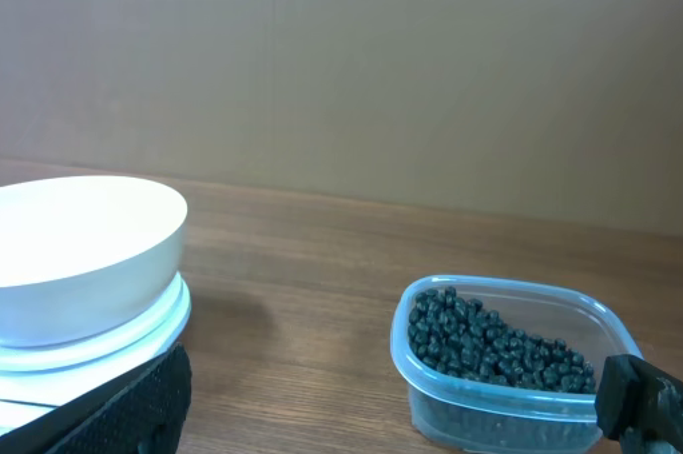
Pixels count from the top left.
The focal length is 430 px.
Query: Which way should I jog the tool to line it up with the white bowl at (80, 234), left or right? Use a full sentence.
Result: With respect to the fingers, the white bowl at (80, 234) is located on the left.
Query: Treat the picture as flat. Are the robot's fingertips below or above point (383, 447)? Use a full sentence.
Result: In the picture, the robot's fingertips are above point (383, 447).
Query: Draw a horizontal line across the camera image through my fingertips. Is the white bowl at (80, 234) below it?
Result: No.
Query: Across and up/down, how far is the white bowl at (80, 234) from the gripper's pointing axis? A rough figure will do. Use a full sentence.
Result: In the gripper's own frame, pointing the fingers straight at the white bowl at (80, 234) calls for a shift of 28 cm left and 10 cm down.
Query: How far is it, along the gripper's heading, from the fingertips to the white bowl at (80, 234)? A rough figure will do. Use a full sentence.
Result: Along the gripper's pointing direction, the white bowl at (80, 234) lies ahead of the fingertips by 26 cm.
